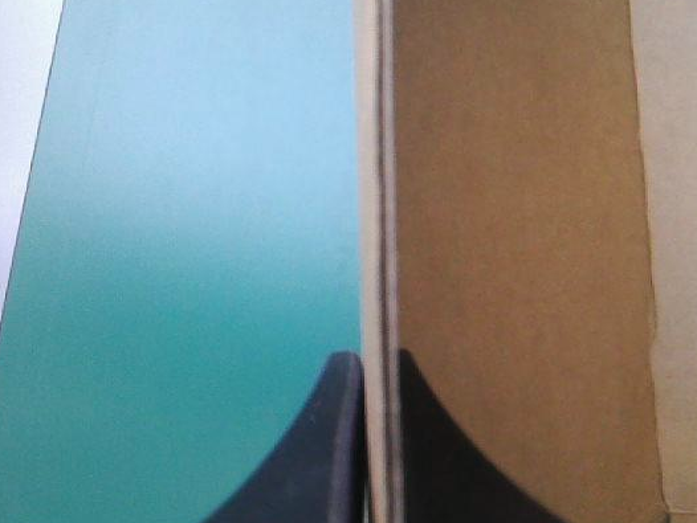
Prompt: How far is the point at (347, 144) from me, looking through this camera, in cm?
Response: 36.0 cm

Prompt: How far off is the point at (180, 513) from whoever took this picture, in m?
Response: 0.409 m

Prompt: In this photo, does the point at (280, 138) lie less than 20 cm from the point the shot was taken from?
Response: no

